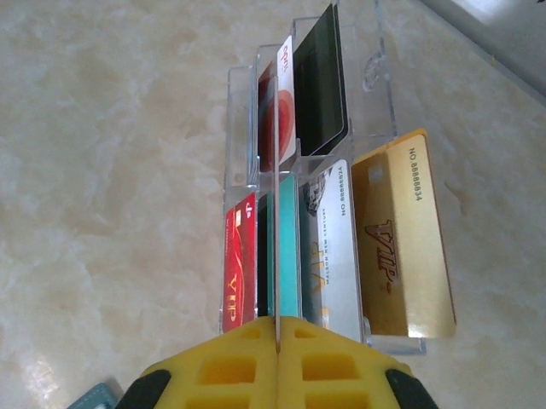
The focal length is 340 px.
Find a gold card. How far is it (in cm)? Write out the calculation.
Pixel: (404, 281)
Edges: (382, 146), (412, 337)
Size in the image = √((412 - 382)² + (337 - 146)²) = 193 px
Real size ≈ 8.7 cm
Distance from the camera = focal length × real size / size in the image = 340 × 8.7 / 193 = 15.3 cm
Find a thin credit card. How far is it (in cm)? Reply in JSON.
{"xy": [330, 291], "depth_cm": 16.0}
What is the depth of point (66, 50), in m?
0.31
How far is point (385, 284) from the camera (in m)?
0.15
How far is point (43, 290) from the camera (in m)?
0.24
